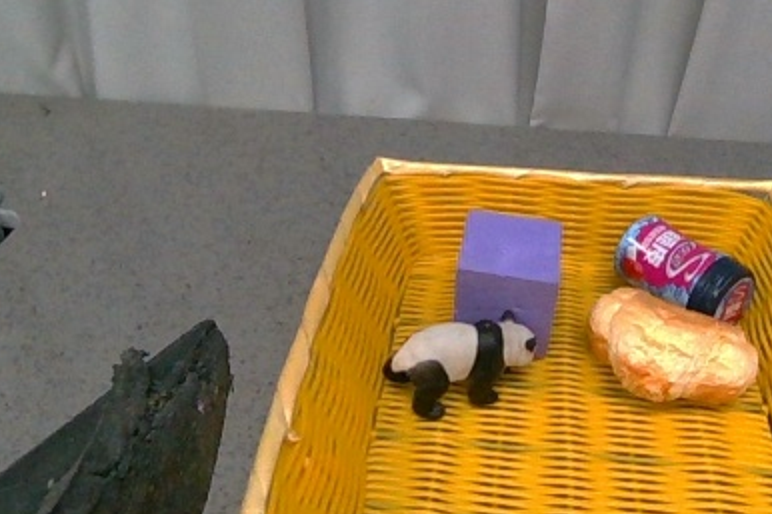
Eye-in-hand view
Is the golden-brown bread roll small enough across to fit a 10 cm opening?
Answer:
Yep.
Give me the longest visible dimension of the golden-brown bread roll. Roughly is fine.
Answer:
9 cm.
